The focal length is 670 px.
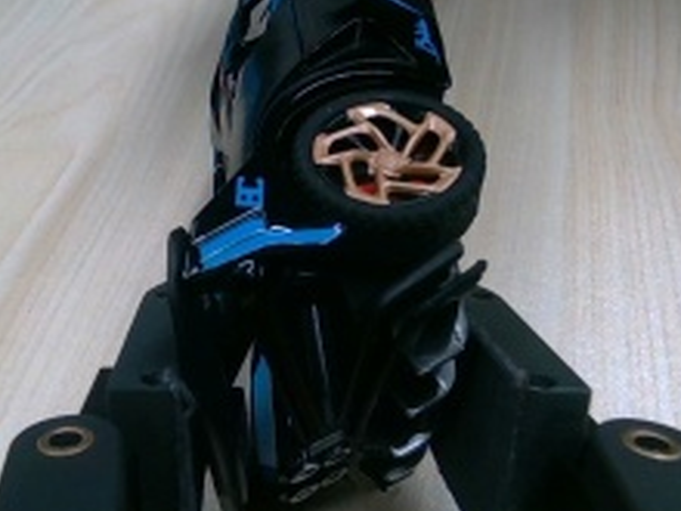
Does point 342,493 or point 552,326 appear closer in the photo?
point 342,493

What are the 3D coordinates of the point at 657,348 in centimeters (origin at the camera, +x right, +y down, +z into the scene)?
(6.0, 1.8, 13.7)

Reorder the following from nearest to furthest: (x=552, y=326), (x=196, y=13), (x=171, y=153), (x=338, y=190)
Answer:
(x=338, y=190)
(x=552, y=326)
(x=171, y=153)
(x=196, y=13)

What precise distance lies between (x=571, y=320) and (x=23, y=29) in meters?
0.188

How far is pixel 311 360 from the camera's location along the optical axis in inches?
2.93

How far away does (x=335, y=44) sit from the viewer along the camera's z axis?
0.251ft

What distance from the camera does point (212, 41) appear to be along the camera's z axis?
0.205 metres

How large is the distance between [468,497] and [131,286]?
92mm

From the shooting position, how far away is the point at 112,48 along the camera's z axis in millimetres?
204

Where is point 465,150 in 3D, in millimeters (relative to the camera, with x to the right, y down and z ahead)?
(12, -10, 67)

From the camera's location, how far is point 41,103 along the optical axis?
0.617ft

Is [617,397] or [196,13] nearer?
[617,397]

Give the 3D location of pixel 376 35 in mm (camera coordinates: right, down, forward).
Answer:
(4, -25, 78)

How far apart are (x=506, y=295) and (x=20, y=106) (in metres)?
0.143

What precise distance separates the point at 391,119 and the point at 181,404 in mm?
36

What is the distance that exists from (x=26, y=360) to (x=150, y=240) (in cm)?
3.9

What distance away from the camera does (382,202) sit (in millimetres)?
64

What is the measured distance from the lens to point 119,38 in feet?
0.679

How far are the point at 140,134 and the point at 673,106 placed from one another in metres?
0.137

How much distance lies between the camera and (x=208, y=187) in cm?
16.5

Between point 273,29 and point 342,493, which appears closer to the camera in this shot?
point 273,29

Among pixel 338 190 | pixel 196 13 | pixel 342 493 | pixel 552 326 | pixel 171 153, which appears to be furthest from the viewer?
pixel 196 13

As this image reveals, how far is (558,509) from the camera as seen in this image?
76 millimetres
